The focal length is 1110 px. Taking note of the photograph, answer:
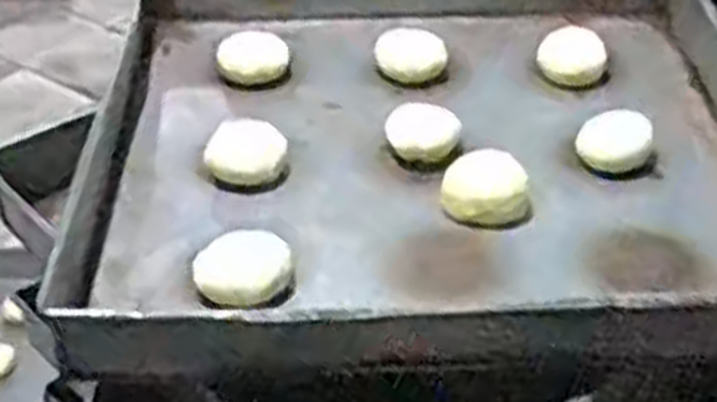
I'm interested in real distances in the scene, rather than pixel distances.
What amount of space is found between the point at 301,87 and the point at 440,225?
0.628 ft

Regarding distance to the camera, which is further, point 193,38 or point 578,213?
point 193,38

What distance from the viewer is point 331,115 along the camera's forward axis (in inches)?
33.19

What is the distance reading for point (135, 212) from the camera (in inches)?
29.59

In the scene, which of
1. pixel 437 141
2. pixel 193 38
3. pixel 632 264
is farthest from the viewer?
pixel 193 38

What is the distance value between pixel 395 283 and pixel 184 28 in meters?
0.34

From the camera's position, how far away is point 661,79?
872 millimetres

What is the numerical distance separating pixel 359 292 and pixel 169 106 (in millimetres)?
243

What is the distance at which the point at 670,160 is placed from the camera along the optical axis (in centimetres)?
79.0

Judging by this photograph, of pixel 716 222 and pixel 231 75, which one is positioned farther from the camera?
pixel 231 75

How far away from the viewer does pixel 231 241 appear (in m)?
0.68

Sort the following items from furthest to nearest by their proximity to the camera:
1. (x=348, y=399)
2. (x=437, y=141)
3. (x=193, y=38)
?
(x=193, y=38)
(x=437, y=141)
(x=348, y=399)

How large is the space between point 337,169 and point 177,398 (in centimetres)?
20.0

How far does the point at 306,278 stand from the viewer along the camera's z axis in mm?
694

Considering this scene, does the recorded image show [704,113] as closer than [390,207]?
No

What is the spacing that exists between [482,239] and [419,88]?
0.18 metres

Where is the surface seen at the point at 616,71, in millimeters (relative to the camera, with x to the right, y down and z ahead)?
(204, -103, 882)

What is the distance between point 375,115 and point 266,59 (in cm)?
10.6

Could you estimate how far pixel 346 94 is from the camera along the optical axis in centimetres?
86.3

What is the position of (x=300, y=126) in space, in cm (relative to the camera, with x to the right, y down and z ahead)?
(-4.3, -5.5, 82.9)

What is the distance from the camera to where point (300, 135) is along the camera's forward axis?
82.2cm

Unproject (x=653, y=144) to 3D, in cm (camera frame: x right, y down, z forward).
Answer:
(20.6, -4.0, 77.7)

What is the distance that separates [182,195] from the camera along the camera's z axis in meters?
0.77
